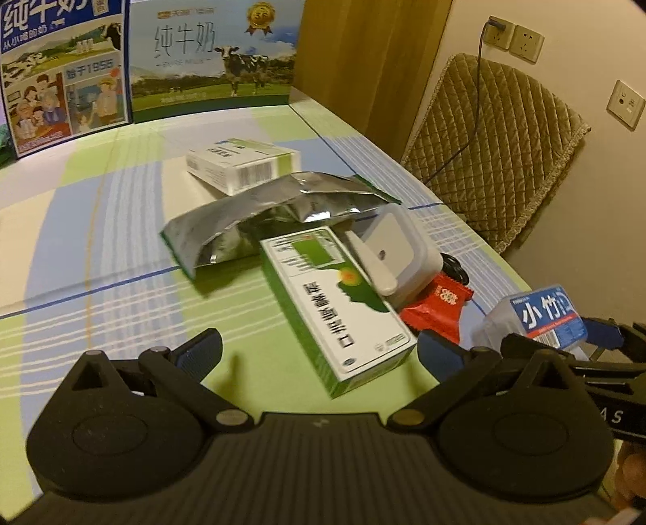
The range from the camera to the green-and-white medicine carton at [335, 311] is 0.18 metres.
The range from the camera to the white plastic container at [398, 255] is 0.20 metres.
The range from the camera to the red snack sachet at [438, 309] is 0.20 metres.
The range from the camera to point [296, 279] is 0.19 metres.
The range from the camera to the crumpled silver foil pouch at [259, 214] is 0.21 metres.
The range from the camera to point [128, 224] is 0.24 metres.
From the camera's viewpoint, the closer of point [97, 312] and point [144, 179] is point [97, 312].
